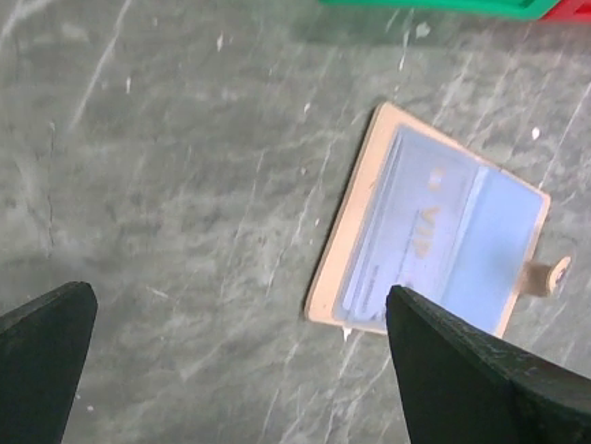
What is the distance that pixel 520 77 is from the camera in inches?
11.91

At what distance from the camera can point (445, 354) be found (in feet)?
0.348

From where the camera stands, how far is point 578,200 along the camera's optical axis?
14.36 inches

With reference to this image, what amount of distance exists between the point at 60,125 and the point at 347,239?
0.131 meters

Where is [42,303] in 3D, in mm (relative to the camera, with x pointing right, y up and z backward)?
(-56, -18, -114)

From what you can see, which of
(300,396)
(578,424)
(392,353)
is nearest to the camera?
(578,424)

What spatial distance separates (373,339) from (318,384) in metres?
0.038

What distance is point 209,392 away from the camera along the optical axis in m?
0.230

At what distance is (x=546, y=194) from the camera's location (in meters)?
0.335

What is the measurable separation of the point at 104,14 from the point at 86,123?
0.036m

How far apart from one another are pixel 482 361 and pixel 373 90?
0.567 ft

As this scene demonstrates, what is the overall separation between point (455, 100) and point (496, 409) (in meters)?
0.218

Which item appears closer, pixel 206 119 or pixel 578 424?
pixel 578 424

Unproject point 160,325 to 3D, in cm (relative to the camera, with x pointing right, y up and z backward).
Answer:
(-5.4, -4.1, -20.9)

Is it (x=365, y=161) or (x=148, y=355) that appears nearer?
(x=148, y=355)

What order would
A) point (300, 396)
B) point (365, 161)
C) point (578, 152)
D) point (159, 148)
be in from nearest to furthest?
point (159, 148)
point (365, 161)
point (300, 396)
point (578, 152)

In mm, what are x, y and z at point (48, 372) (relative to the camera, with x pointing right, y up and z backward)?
(-54, -33, -112)

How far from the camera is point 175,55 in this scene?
0.189 metres

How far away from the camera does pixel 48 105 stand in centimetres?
16.9

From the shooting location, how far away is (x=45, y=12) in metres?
0.162

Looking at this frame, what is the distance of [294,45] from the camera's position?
0.708 feet

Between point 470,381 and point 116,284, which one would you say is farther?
point 116,284

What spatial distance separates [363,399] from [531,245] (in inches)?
5.81
